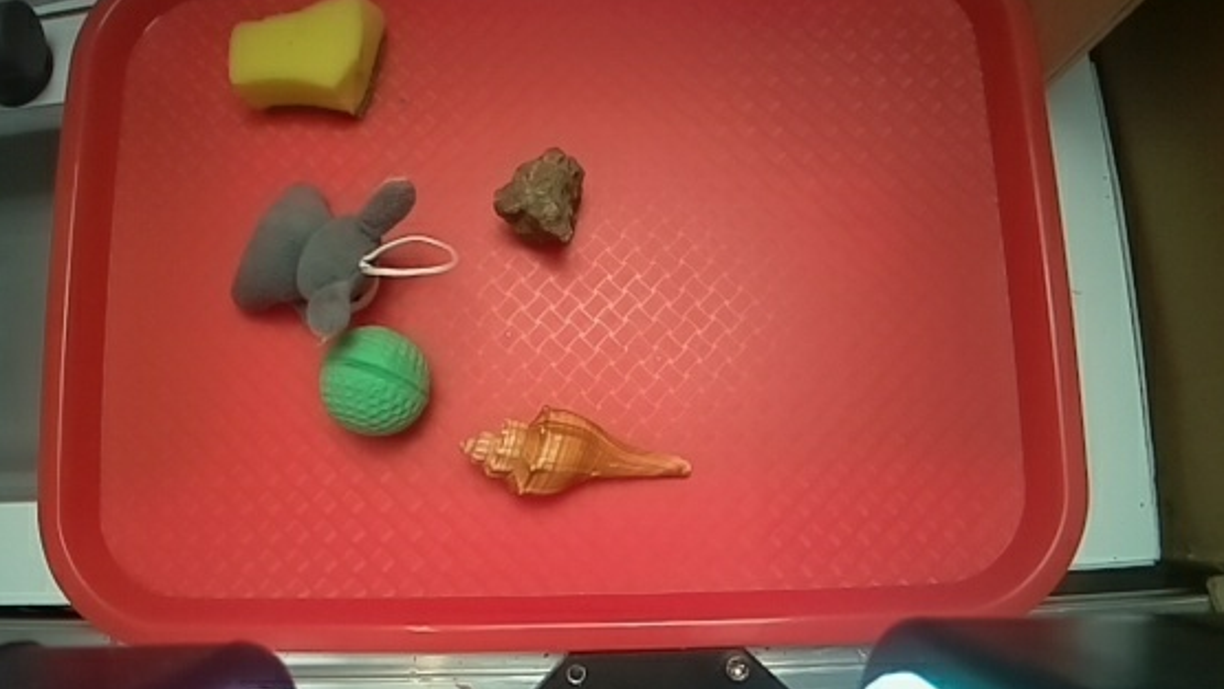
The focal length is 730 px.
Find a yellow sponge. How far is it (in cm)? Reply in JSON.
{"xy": [307, 58], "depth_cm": 27.5}
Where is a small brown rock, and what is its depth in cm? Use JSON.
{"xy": [542, 194], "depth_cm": 26.5}
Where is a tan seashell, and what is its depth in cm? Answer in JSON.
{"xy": [564, 456], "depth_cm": 26.1}
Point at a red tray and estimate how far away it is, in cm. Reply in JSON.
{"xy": [813, 152], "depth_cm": 29.6}
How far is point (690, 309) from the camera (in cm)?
29.1
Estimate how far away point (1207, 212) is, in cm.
24.8
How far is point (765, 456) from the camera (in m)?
0.28
